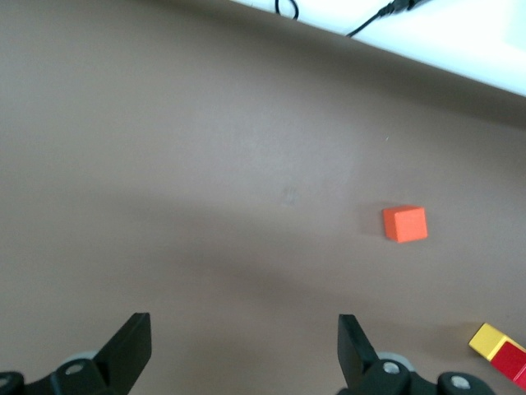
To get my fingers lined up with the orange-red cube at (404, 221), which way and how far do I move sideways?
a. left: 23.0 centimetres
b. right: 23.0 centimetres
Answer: b
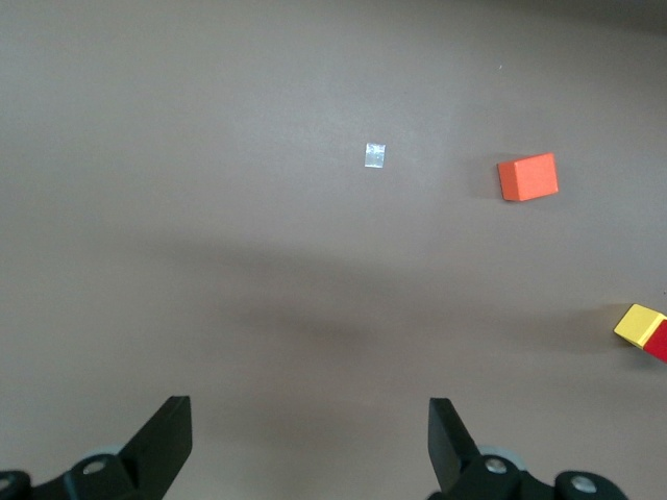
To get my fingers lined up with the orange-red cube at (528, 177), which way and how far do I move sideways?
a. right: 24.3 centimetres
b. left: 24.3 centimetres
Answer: a
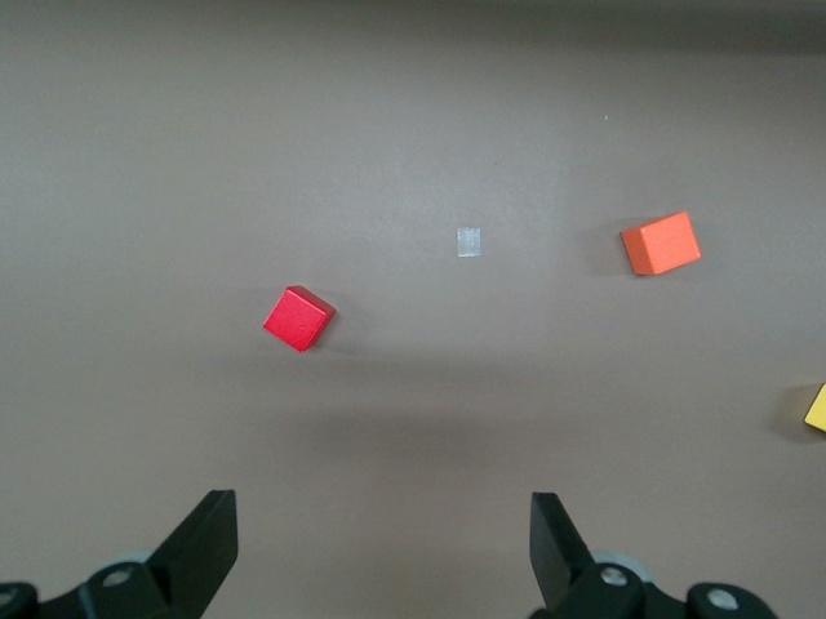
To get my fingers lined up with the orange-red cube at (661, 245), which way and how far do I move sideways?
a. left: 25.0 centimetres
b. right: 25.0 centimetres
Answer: b
